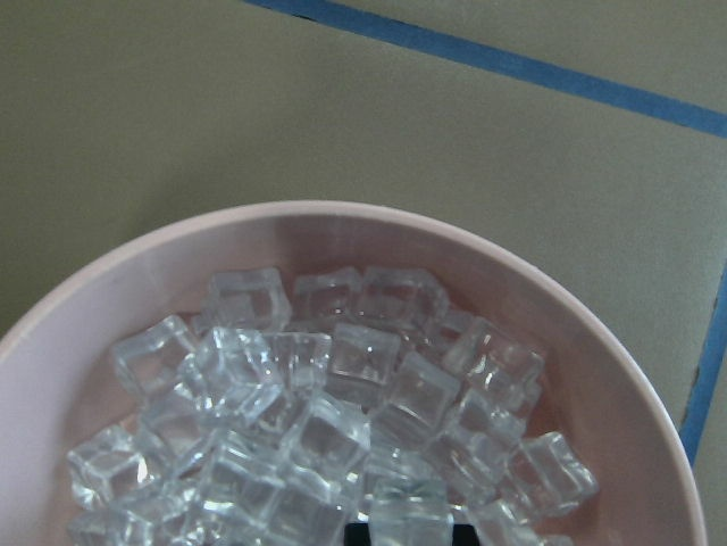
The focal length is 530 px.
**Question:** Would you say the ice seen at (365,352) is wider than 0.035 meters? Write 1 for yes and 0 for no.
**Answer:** 0

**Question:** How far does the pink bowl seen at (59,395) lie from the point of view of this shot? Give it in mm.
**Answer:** 161 millimeters

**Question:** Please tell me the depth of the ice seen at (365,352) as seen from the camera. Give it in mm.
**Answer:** 175 millimeters

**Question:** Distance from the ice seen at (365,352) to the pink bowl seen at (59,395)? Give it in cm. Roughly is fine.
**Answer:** 10 centimeters

